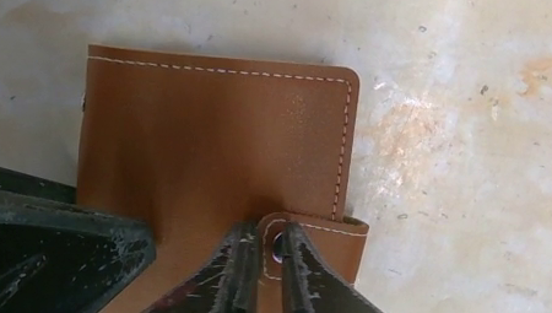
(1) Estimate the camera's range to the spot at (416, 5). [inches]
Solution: about 6.4 inches
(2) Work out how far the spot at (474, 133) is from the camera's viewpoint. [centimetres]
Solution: about 17.2 centimetres
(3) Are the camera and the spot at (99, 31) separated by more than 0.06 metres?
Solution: yes
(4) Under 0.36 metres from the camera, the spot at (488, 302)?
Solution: yes
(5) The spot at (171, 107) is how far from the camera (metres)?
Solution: about 0.145 metres
